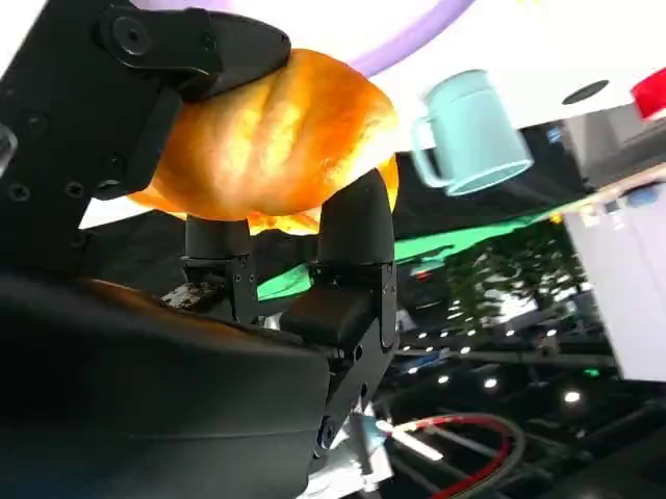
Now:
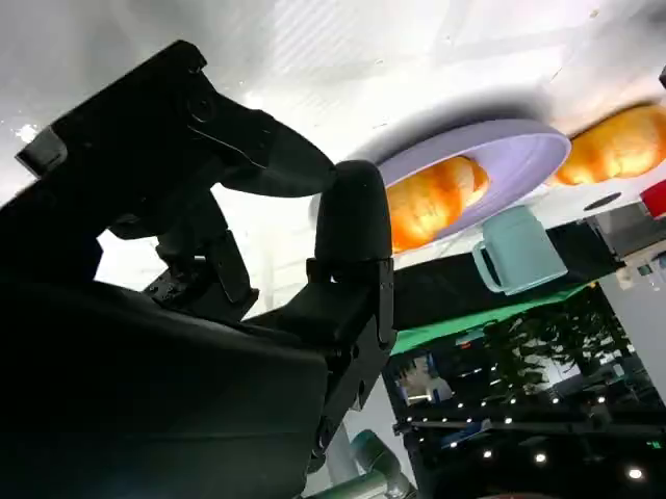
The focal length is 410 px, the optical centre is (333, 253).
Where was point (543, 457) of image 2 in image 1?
[493, 382]
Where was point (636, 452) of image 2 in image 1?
[576, 378]
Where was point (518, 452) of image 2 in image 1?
[470, 378]
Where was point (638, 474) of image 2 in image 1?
[576, 397]
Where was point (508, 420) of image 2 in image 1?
[465, 349]
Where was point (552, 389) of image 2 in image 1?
[507, 322]
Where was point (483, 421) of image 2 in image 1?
[441, 350]
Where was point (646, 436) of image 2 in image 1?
[587, 364]
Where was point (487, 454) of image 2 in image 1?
[443, 379]
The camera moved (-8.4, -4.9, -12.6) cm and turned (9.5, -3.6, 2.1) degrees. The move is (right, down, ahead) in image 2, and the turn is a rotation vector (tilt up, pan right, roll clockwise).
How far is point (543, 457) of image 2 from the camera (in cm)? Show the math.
In image 1: (493, 382)
Lens distortion: small
Corrected for the turn = (493, 382) rotated by (-9.5, 3.6, -2.1) degrees = (543, 459)
Disparity in y = 459 - 457 = 2 px, too small to triangulate
Depth by eye ≈ 404.4 cm
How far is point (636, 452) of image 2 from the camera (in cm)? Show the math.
In image 1: (576, 378)
Lens distortion: small
Corrected for the turn = (576, 378) rotated by (-9.5, 3.6, -2.1) degrees = (637, 454)
Disparity in y = 454 - 452 = 2 px, too small to triangulate
Depth by eye ≈ 360.4 cm
